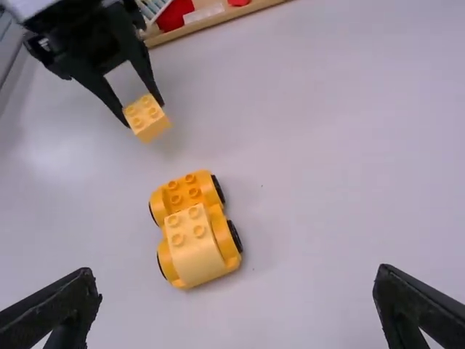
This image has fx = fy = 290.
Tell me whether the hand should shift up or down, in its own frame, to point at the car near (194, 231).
You'd move down.
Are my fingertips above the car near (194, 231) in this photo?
No.
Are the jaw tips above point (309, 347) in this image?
Yes.
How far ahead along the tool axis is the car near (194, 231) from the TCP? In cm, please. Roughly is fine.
9 cm in the pointing direction.
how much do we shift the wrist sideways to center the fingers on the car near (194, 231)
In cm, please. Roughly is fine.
Something like 3 cm to the left.
